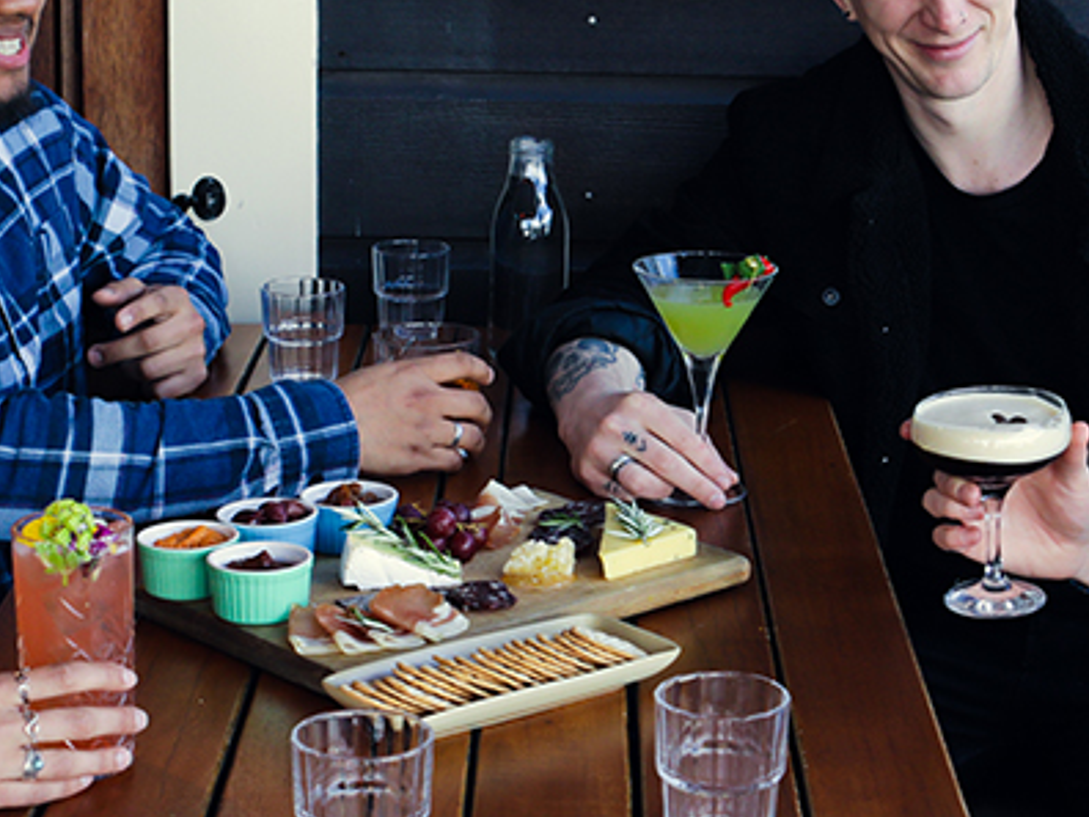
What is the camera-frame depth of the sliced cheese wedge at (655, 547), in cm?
188.1
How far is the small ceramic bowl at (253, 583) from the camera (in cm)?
173.6
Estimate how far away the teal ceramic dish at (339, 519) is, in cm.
195.7
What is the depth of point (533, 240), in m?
3.022
